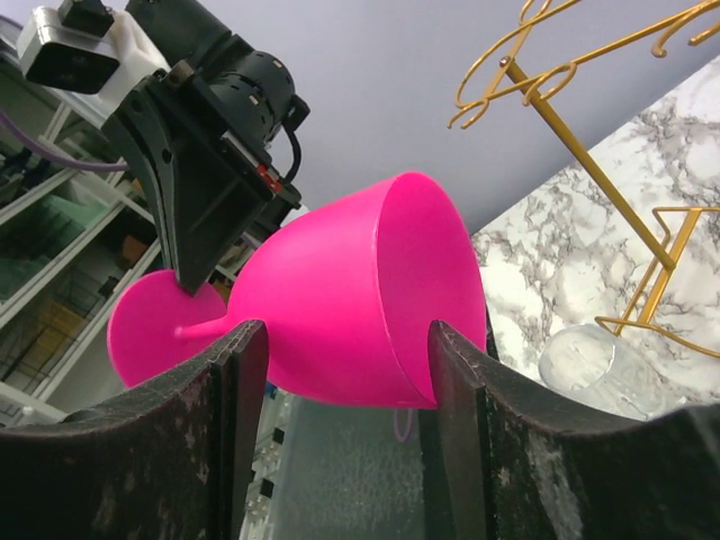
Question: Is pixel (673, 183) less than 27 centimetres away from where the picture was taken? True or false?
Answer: false

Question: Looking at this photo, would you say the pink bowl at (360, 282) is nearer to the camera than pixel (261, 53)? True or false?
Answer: true

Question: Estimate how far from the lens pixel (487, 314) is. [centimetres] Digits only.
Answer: 71

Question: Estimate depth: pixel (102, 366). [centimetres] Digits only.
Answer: 230

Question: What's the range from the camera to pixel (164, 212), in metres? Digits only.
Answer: 0.26

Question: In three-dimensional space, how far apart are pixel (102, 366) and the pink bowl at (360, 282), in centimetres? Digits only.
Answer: 260

